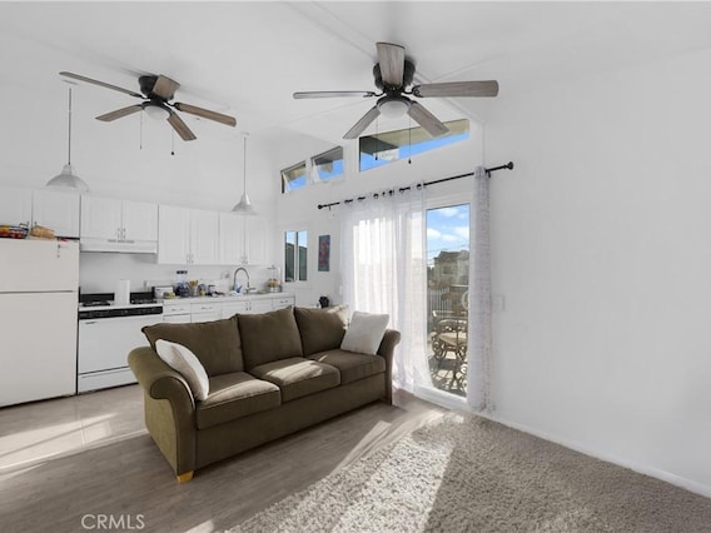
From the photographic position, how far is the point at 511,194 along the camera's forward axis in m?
3.17

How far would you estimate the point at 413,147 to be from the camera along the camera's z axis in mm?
4132

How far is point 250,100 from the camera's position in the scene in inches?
136

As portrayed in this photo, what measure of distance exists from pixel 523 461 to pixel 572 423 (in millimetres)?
593

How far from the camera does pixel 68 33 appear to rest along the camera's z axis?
257cm

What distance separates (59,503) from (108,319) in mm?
2494

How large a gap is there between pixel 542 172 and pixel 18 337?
212 inches

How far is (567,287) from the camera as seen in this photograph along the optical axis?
281cm

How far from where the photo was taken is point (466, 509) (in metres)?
2.05

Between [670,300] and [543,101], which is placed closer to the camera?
[670,300]

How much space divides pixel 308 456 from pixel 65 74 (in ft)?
10.7

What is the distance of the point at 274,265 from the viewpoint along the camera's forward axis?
6.46 metres

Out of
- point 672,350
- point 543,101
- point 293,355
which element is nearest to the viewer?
point 672,350

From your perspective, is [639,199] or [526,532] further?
[639,199]

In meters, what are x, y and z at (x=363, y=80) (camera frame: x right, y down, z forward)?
(0.08, -1.58, 2.98)

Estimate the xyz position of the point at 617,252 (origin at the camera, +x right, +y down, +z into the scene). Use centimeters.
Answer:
(197, -11, 254)

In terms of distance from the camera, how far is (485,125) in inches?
133

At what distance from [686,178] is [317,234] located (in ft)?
14.2

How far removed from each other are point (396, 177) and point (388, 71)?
2.05 m

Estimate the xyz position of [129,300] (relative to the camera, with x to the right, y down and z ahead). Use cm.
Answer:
(-292, 44, 468)

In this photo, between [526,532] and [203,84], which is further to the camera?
[203,84]

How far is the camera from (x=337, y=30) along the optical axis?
2264 mm

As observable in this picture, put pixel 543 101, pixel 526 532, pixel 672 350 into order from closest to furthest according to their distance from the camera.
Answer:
pixel 526 532 < pixel 672 350 < pixel 543 101
